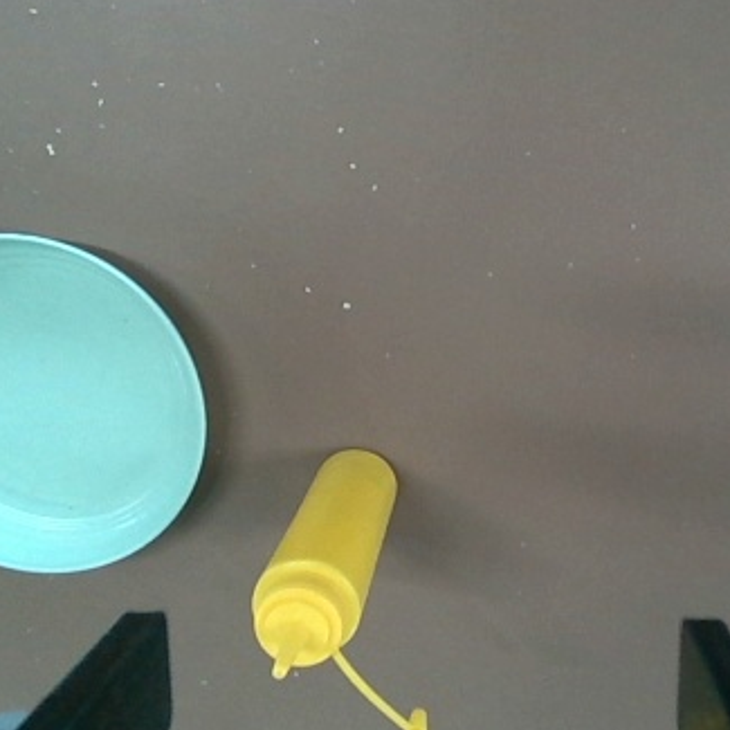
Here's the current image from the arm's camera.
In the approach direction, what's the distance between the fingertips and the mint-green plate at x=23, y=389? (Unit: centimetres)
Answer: 33.3 cm from the fingertips.
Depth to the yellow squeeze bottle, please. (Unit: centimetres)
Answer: Roughly 35.5 cm from the viewpoint.
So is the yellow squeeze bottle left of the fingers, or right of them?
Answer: Easy: left.
